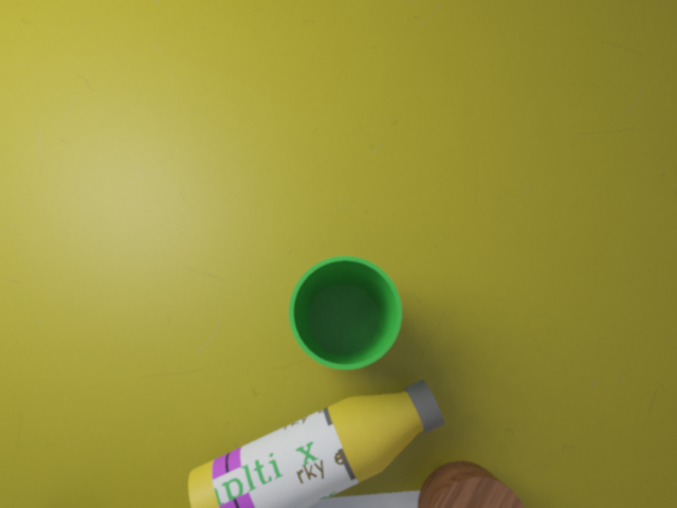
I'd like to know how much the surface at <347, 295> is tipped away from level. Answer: 0°
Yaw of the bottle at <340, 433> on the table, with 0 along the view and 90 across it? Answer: 64°
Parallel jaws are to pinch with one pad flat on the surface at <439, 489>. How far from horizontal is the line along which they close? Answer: 1°
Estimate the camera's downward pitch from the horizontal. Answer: 80°
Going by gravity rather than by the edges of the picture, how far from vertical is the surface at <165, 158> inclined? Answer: 90°
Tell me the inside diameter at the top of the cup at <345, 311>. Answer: 5.7 cm
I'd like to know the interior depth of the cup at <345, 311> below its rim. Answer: 7.5 cm
